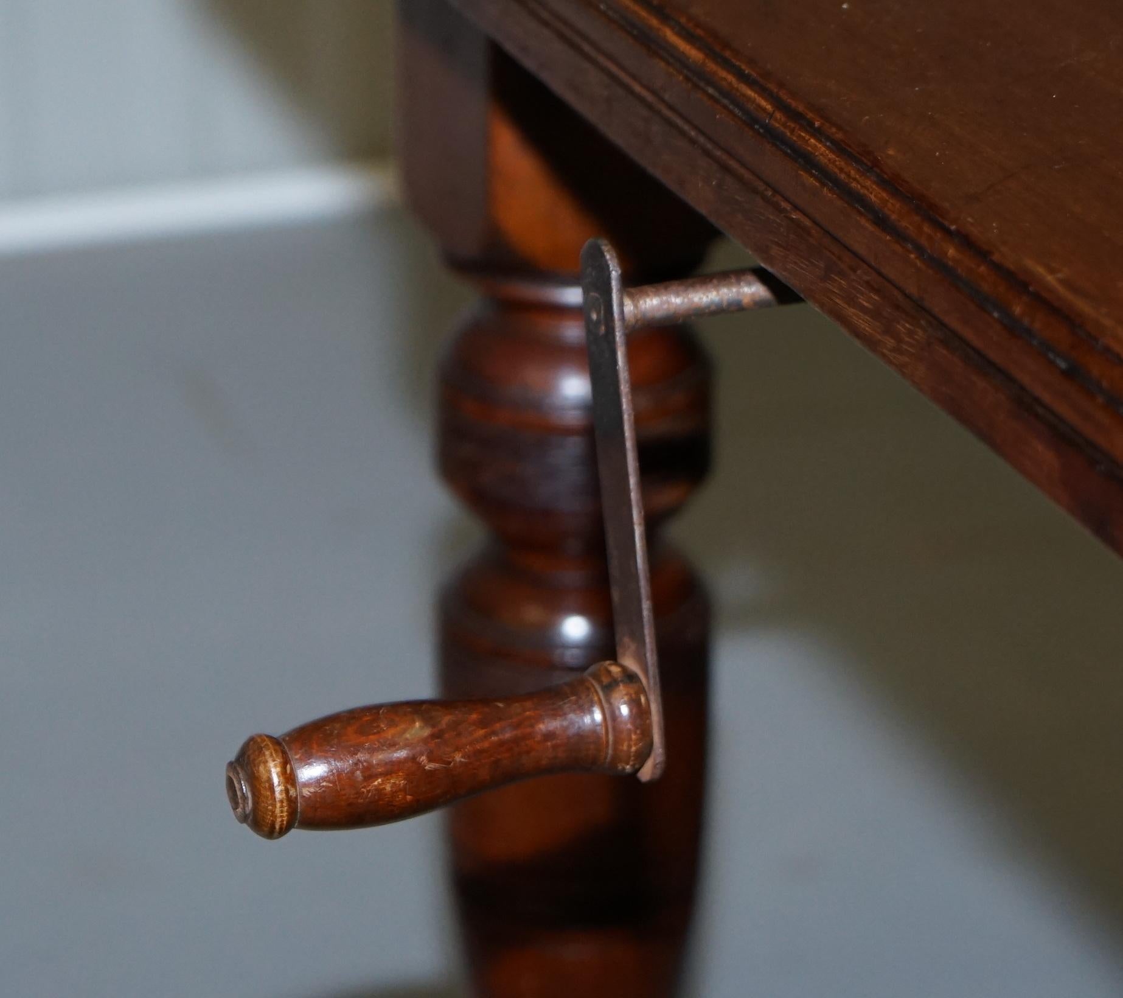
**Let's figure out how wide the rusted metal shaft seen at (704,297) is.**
1.0 cm

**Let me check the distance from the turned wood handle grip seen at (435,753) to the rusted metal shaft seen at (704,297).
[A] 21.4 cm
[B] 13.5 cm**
[B] 13.5 cm

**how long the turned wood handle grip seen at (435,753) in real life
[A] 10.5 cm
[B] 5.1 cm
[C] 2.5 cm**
[A] 10.5 cm

